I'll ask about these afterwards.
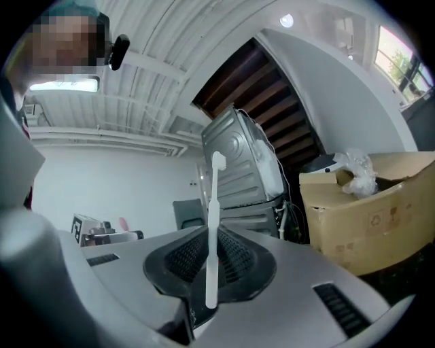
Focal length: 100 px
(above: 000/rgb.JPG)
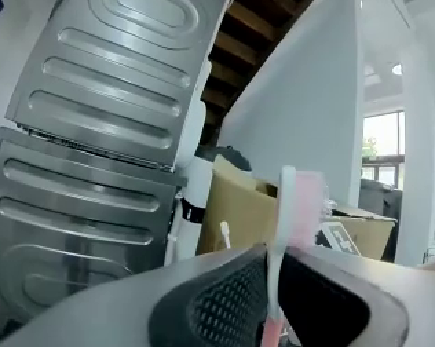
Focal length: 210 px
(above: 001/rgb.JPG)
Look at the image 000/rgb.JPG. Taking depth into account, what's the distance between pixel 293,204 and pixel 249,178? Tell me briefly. Straight-line distance, pixel 293,204 to pixel 249,178: 624 mm.
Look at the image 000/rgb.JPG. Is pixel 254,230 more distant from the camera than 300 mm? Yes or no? Yes
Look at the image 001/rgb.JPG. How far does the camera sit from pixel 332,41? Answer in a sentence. The camera is separated from pixel 332,41 by 1105 mm.
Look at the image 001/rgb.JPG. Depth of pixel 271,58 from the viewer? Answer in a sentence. Pixel 271,58 appears at a camera distance of 1807 mm.
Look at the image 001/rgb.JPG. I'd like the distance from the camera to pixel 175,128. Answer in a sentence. In camera coordinates, pixel 175,128 has a depth of 599 mm.
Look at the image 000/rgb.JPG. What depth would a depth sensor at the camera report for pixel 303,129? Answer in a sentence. The picture puts pixel 303,129 at a depth of 1332 mm.
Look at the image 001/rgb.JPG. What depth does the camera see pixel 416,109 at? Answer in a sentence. The estimated depth of pixel 416,109 from the camera is 1161 mm.
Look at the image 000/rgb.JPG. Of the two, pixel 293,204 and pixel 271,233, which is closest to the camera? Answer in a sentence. Between pixel 271,233 and pixel 293,204, the nearer to the camera turns out to be pixel 271,233.
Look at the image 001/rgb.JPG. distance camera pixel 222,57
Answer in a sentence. Looking through the camera, pixel 222,57 is about 1677 mm away.
